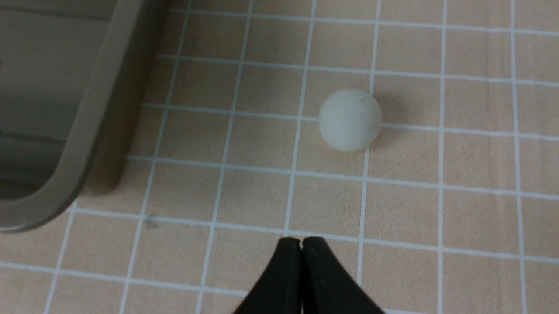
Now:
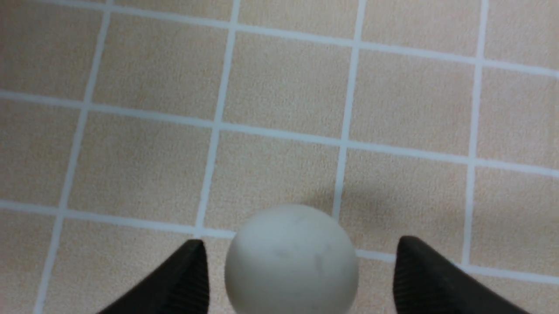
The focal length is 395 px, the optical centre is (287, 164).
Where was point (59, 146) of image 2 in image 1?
[230, 81]
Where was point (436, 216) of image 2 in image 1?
[425, 104]
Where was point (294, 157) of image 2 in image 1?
[347, 80]
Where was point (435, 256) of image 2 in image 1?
on the gripper
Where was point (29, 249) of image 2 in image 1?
[219, 129]
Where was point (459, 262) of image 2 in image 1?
[438, 127]
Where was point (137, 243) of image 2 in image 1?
[271, 124]
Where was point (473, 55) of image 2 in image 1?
[440, 23]
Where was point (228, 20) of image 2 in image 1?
[309, 16]
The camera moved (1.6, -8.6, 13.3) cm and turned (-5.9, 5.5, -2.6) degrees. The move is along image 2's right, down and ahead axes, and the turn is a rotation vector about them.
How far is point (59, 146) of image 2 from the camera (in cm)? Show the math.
Match in image 1: (230, 81)
Lens distortion: small
With the camera's turn undone = (230, 81) rotated by (5.9, -5.5, 2.6) degrees = (193, 32)
Disparity in x = 193 - 59 = 134 px
Pixels from centre = 193 - 287 = -94 px
Depth = (focal length * move right - pixels from centre * move ahead) / disparity = (395 * 1.6 - (-94) * 13.3) / 134 = (632 - (-1250.2)) / 134 = 1882.2 / 134 = 14.0 cm
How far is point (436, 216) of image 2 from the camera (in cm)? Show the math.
Match in image 1: (425, 104)
Lens distortion: small
With the camera's turn undone = (425, 104) rotated by (5.9, -5.5, 2.6) degrees = (389, 69)
Disparity in y = 69 - 216 = -147 px
Pixels from centre = 69 - 164 = -95 px
Depth = (focal length * move down - pixels from centre * move ahead) / disparity = (395 * (-8.6) - (-95) * 13.3) / (-147) = (-3397 - (-1263.5)) / (-147) = -2133.5 / (-147) = 14.5 cm
